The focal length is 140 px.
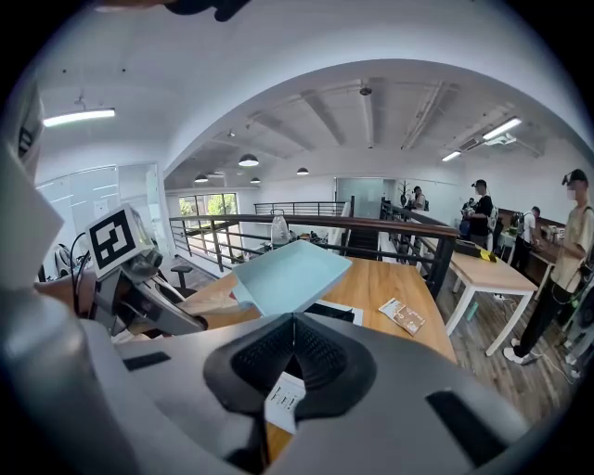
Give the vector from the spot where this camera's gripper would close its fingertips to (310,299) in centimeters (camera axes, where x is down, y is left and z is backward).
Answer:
(3.6, -2.9, -10.2)

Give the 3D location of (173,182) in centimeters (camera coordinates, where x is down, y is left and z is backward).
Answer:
(-207.3, 425.0, -368.5)

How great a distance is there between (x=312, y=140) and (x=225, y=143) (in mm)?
3031

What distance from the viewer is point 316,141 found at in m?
4.601

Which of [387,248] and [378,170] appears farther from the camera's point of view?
[378,170]

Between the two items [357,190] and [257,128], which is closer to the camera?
[257,128]

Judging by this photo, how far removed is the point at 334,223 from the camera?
3.168 feet

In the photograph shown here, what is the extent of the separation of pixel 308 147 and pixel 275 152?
133.2cm

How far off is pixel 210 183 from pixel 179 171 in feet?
4.081

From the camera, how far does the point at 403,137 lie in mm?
3533

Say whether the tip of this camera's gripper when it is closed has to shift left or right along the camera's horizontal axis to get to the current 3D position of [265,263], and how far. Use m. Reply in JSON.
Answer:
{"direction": "left", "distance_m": 0.063}

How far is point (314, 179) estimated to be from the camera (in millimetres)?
5778

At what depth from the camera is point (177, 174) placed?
3.746 metres

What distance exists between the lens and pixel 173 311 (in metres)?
0.120

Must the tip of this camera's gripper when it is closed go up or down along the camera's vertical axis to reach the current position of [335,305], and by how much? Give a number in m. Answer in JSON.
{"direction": "down", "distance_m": 0.136}

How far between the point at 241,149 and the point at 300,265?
5.623 meters

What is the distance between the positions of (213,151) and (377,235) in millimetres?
6766

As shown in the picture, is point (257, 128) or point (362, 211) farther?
point (362, 211)

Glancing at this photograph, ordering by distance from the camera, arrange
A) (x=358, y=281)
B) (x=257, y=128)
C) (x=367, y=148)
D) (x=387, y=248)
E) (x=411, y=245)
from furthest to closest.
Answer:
(x=367, y=148) → (x=257, y=128) → (x=387, y=248) → (x=411, y=245) → (x=358, y=281)

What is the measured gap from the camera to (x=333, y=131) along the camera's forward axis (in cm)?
388.5

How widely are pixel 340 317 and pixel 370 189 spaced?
616.1cm

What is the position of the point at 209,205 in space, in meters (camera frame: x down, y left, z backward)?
(-1.525, 3.603, -5.160)

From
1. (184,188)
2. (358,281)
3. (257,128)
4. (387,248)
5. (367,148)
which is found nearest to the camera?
(358,281)

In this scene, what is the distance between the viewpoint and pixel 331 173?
5392 mm

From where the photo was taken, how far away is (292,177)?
5985 millimetres

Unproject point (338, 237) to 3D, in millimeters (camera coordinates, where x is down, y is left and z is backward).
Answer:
(-164, -1325, -4315)

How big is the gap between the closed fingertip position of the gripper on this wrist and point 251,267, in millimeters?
208
